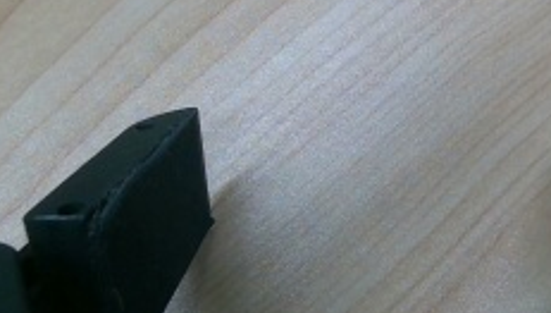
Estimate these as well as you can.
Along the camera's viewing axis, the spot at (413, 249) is 9.6 centimeters out.
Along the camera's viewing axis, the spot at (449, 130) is 10.4 centimeters out.
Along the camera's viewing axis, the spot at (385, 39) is 11.6 centimeters out.
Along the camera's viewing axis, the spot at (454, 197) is 9.9 centimeters out.
